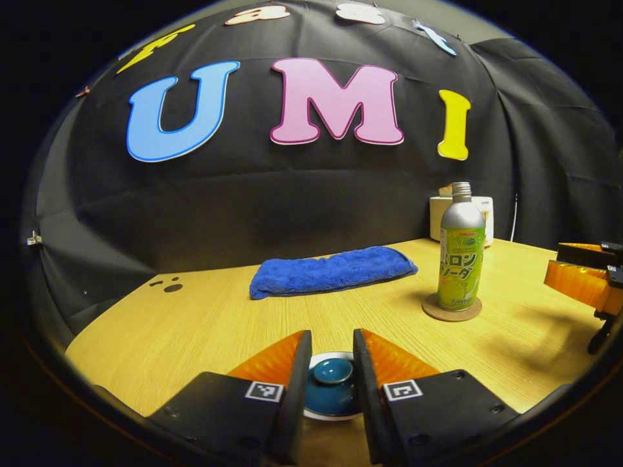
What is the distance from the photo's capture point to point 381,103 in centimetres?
44.5

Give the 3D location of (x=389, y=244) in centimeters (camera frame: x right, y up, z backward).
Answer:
(24.5, -4.0, -61.9)

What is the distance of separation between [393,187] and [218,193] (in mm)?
476

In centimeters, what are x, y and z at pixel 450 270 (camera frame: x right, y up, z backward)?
(17.6, -5.4, -21.9)

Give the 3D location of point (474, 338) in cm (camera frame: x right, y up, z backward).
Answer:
(18.6, -14.0, -15.5)

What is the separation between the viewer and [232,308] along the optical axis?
0.350m

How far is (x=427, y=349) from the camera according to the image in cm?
16.7

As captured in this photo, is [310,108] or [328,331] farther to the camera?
[310,108]

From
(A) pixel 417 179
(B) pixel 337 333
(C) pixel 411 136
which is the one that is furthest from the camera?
(A) pixel 417 179

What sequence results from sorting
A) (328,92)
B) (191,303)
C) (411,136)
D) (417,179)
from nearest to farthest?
(191,303)
(328,92)
(411,136)
(417,179)

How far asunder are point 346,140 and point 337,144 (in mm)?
28

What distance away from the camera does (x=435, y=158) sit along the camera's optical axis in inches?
20.91

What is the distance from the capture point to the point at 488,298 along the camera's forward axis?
0.223 m

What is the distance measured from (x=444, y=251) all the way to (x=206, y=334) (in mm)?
372

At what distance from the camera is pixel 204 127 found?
39.9 centimetres

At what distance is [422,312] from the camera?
0.245 metres

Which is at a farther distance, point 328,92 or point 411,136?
point 411,136

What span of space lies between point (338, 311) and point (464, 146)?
723 mm

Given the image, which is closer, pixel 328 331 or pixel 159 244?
pixel 328 331

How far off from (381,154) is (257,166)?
0.330m

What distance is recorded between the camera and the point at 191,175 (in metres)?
0.445

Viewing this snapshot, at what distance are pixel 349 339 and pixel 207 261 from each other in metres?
0.484

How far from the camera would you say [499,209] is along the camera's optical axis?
0.549 meters
